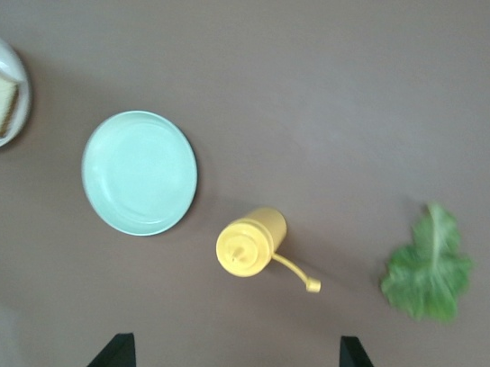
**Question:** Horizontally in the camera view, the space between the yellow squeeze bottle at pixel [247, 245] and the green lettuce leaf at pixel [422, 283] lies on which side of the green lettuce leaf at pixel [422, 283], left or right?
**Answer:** left

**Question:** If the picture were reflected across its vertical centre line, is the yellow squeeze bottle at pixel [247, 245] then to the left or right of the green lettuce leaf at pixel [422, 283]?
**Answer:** right

